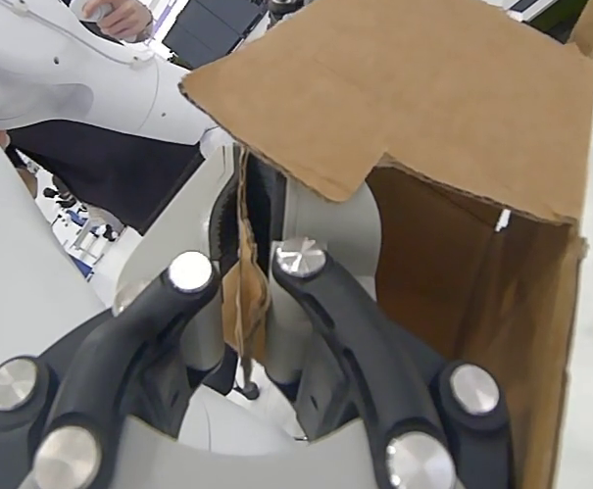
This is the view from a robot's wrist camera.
[request] Tell me the distance from the viewpoint to the surface at (590, 418).
[reply] ~38.5 centimeters
[request] Camera distance of the surface at (104, 323)?
[reply] ~7.8 centimeters
[request] What distance separates the surface at (435, 381) from the camera?
[reply] ~7.9 centimeters
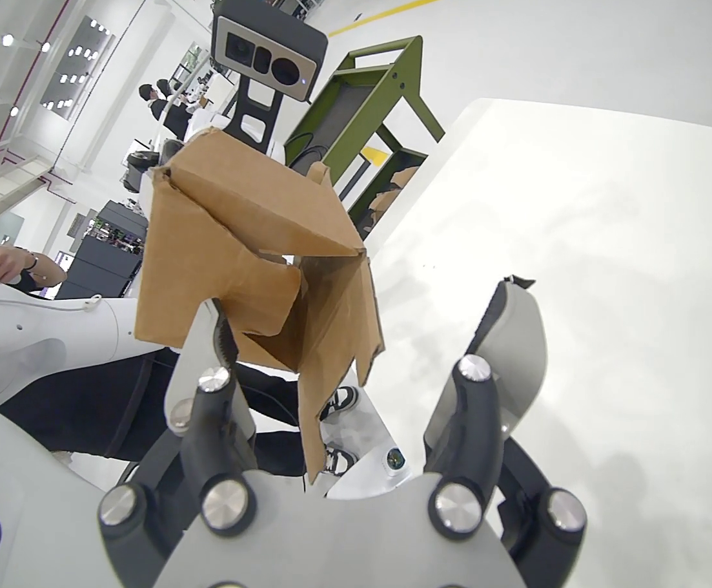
[request] Tell me the distance from the viewpoint to the surface at (390, 43).
[reply] ~67.4 centimeters
[request] Camera distance of the rack near (390, 94)?
[reply] ~63.5 centimeters
[request] What distance separates the surface at (97, 505) from the camera?
[reply] ~23.1 centimeters
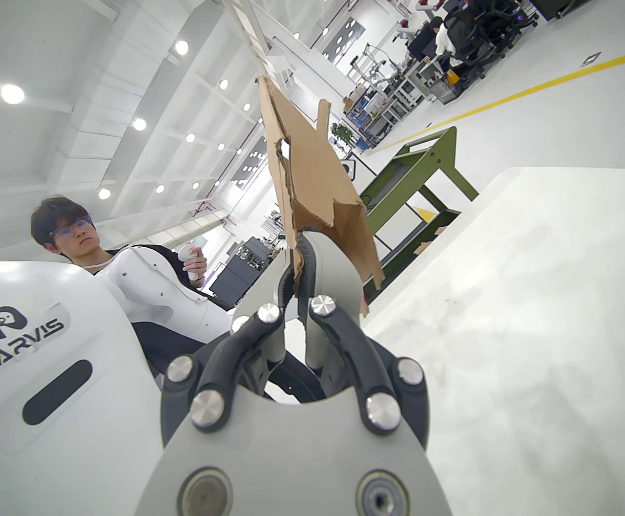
[request] Tell me the distance from the viewpoint to the table near (512, 303).
[reply] ~35.6 centimeters
[request] Camera distance of the surface at (235, 25)?
[reply] ~386.8 centimeters
[request] What distance separates the surface at (491, 354) from the camera?
[reply] ~33.8 centimeters
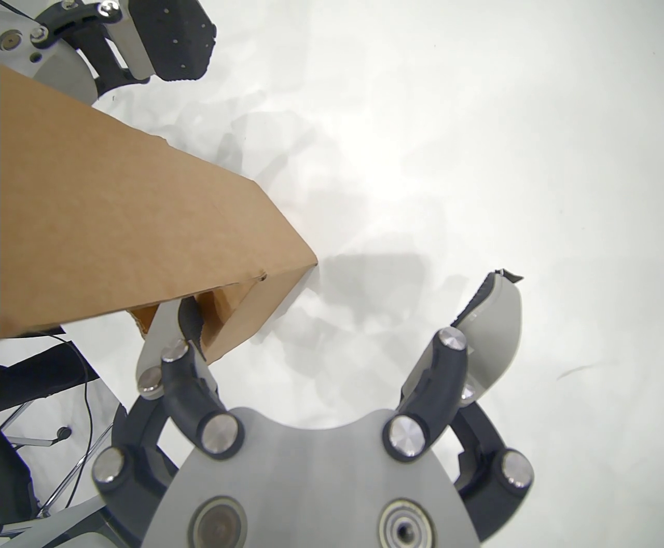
[request] Tell me the distance from the viewpoint to the surface at (347, 144).
[reply] ~17.0 centimeters
[request] Camera distance of the surface at (174, 26)?
[reply] ~11.9 centimeters
[request] What distance separates the surface at (508, 284) from the camera?
[reply] ~7.9 centimeters
